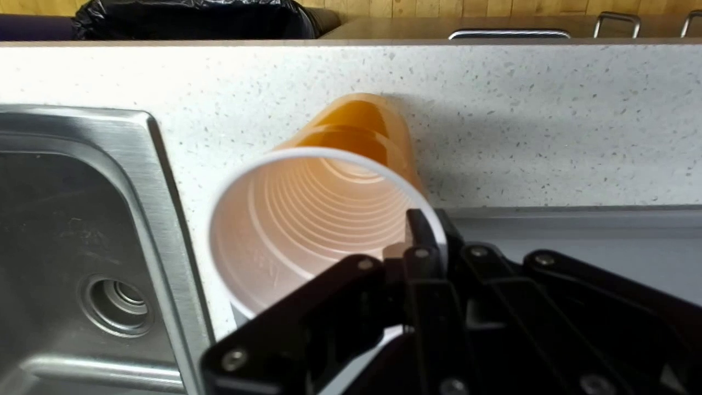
How far off is the point at (382, 236) from whoever took this picture?
1: 0.105 meters
2: 0.211 meters
Answer: 2
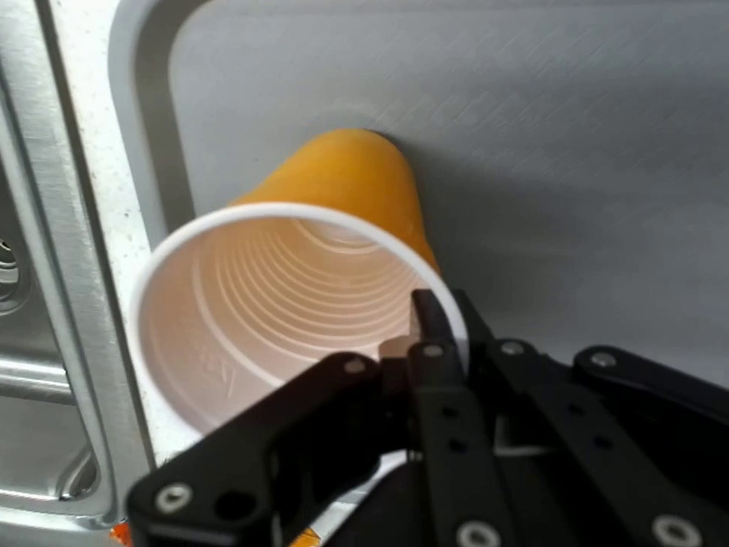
How far off is the point at (478, 457) from whoever took this picture?
1: 0.043 meters
2: 0.087 meters
Answer: 2
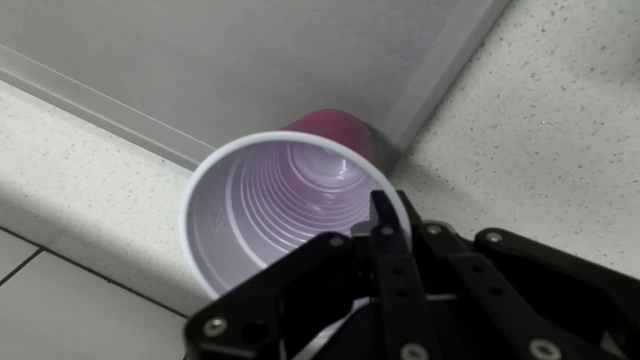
How far off is the point at (233, 281) from whoever took this picture?
1: 0.319 meters
2: 0.166 meters
Answer: 2
